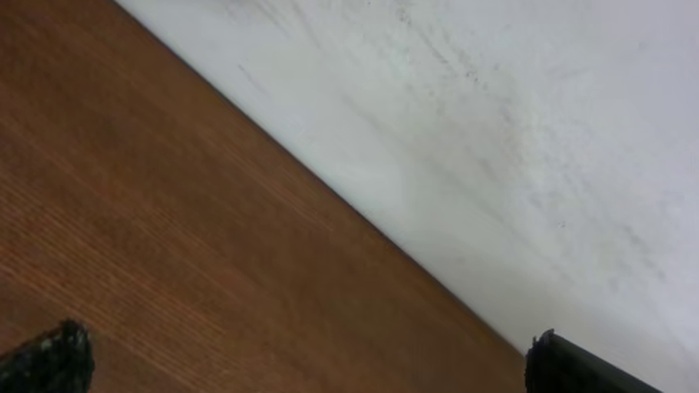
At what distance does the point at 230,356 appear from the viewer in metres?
0.255

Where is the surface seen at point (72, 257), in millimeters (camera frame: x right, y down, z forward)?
(-135, 30, 217)

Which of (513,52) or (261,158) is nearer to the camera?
(513,52)

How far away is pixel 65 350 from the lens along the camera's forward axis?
0.082 m

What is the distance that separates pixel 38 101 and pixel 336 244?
0.635 feet

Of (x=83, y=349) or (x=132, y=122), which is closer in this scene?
(x=83, y=349)

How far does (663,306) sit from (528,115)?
0.170m

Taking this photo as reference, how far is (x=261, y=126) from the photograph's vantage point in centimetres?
30.3

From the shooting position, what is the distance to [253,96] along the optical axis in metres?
0.285

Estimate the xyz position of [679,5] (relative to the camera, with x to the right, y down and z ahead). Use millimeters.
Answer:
(114, -66, 166)

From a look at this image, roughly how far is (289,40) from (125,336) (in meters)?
0.172

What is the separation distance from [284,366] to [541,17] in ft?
0.733

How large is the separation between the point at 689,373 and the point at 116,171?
0.407m

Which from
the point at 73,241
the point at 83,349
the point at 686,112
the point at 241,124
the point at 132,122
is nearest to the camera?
the point at 83,349

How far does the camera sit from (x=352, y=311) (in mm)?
314

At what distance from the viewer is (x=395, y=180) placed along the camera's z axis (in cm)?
30.0

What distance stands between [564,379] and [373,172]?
22.2 centimetres

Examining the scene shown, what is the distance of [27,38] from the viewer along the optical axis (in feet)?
0.742

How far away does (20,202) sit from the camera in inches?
8.22

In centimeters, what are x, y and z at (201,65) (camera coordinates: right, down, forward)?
(-9.1, -8.0, 27.8)

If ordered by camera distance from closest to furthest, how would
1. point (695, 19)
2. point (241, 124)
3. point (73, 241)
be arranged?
point (695, 19), point (73, 241), point (241, 124)

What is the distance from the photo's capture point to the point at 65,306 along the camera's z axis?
0.211m

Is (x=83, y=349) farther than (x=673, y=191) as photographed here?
No
